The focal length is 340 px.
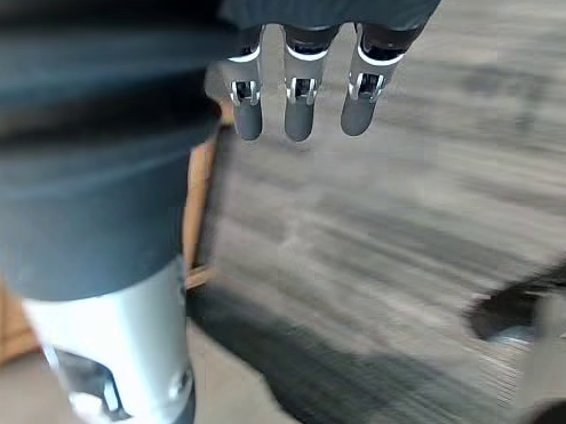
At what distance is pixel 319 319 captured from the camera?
0.809 meters

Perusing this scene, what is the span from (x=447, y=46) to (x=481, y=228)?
1.084 feet

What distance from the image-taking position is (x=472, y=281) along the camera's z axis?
0.648 meters

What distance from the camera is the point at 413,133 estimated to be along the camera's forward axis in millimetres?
666

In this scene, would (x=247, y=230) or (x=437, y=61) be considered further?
(x=247, y=230)

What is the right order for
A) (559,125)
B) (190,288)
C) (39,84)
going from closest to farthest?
(39,84)
(559,125)
(190,288)

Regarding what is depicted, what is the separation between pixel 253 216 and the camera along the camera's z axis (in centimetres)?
86.9

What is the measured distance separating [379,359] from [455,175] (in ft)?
1.343

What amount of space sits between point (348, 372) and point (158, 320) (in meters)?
0.803

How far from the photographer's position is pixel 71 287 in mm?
62

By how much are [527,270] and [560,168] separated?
0.175m

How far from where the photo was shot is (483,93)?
0.606 m

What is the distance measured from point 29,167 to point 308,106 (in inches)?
5.60

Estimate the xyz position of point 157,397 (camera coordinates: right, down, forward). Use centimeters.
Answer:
(-2.8, 4.2, 7.8)

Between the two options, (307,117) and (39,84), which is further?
(307,117)

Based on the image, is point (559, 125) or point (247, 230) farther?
point (247, 230)

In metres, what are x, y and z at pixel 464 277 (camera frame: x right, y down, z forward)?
(0.333, 0.119, 0.653)

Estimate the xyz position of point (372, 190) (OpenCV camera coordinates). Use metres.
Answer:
(0.183, -0.045, 0.719)

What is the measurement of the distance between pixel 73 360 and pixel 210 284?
0.911m

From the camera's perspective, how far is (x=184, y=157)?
0.063 metres

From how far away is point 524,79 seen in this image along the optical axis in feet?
1.894

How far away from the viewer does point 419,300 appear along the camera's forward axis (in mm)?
697

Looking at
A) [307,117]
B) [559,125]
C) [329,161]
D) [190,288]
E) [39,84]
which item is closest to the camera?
[39,84]
